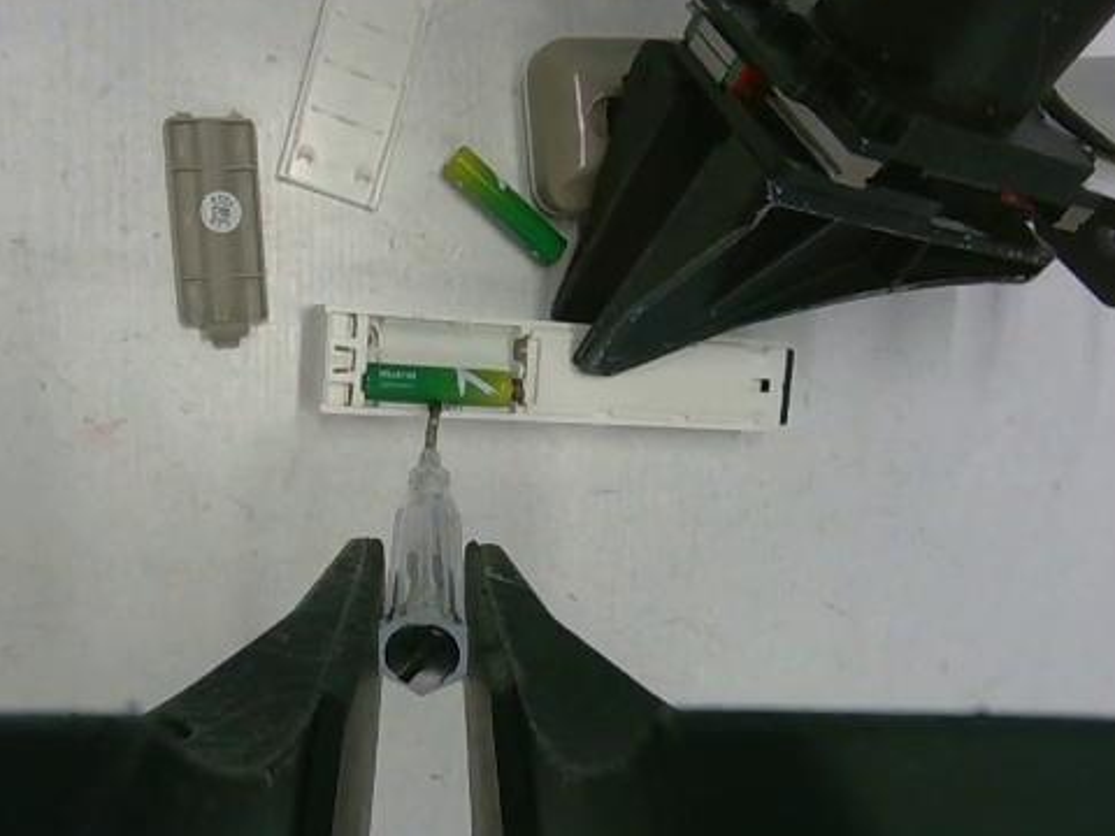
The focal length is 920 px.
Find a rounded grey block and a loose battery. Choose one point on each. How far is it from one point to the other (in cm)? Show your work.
Rounded grey block: pixel (565, 114), depth ≈ 25.8 cm
Loose battery: pixel (505, 207), depth ≈ 26.7 cm
Gap in the image plane ≈ 2.9 cm
Depth gap = 26.7 - 25.8 = 0.9 cm
Distance = √(gap in the image plane² + depth gap²) = √(2.9² + 0.9²) = 3.0 cm
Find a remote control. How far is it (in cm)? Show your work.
Position in the image: (632, 388)
Edges: (304, 359), (789, 381)
Span in pixels = √((789 - 304)² + (381 - 359)²) = 485 px
Physical span ≈ 15.1 cm
Distance = focal length × physical span / span in pixels = 920 × 15.1 / 485 = 28.6 cm
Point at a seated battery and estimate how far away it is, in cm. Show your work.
Position in the image: (442, 382)
Edges: (363, 382), (521, 390)
Span in pixels = √((521 - 363)² + (390 - 382)²) = 158 px
Physical span ≈ 4.5 cm
Distance = focal length × physical span / span in pixels = 920 × 4.5 / 158 = 26.2 cm
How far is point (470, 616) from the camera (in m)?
0.11
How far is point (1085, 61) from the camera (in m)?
0.26
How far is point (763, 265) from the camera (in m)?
0.23
